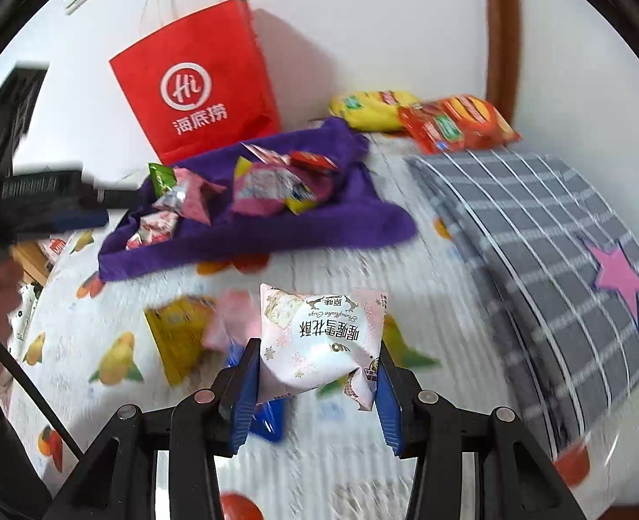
Operator: Report the depth value at the surface at (358,121). Measure in centimeters. Number only.
Robot: 38.7
Operator: what depth is the surface at (220,127) at
Measure in centimeters. Number only.
Robot: 38.7
Operator: How far away does the surface at (389,450) sit from the point where this was shot (centimeters)? Number only.
Robot: 13.3
Operator: In this picture, how far from the camera is the surface at (379,477) (centimeters)? Number only.
Robot: 12.2
Operator: i need the depth for the surface at (426,196)
Measure in centimeters. Number only.
Robot: 28.2
Operator: How far is the surface at (330,228) from where the picture was taken (centimeters)? Number only.
Robot: 23.7
